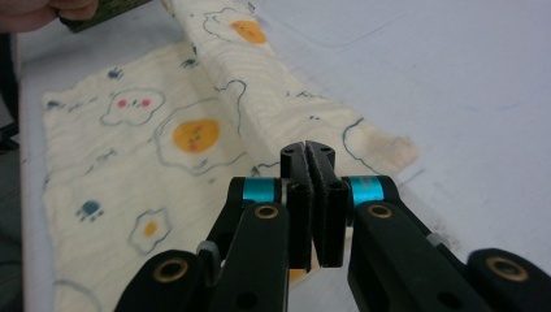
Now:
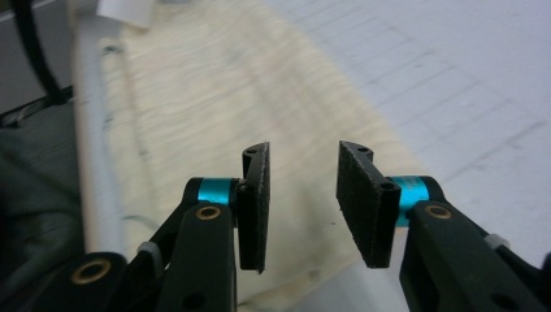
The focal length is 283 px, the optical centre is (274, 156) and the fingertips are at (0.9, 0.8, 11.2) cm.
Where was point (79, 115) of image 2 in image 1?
[22, 173]
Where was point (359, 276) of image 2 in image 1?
out of view
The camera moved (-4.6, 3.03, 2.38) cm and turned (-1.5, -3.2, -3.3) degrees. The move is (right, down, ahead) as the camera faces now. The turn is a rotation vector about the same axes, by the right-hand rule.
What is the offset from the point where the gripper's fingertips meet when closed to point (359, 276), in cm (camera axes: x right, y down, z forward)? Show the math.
Match in image 1: out of view, so can't triangulate
Estimated depth: about 12.3 cm
Right of the camera = (x - centre x) * depth / focal length = (359 - 274) * 12.3 / 283 = 3.7 cm
Down from the camera = (y - centre y) * depth / focal length = (276 - 156) * 12.3 / 283 = 5.2 cm
From the fingertips = (right, down, depth) - fingertips = (3.7, 5.2, 12.3) - (0.9, 0.8, 11.2) = (2.8, 4.4, 1.1) cm
Between the fingers? no
